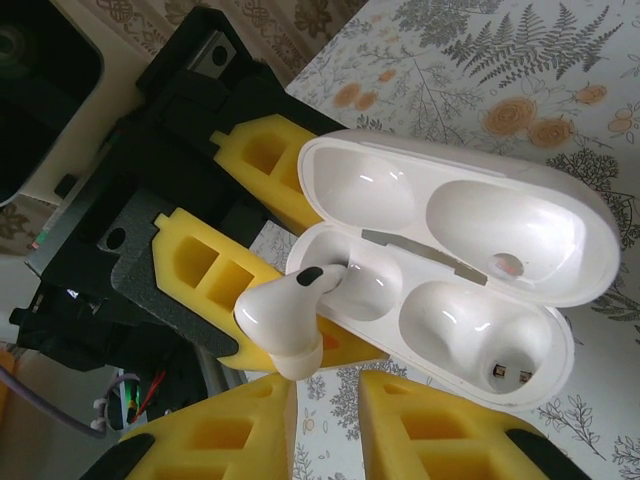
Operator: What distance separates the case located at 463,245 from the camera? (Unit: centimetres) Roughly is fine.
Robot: Approximately 8 centimetres.
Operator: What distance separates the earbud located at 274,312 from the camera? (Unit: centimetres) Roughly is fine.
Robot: Approximately 8 centimetres.
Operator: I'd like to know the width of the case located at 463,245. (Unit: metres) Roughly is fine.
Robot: Around 0.06 metres, I'd say.
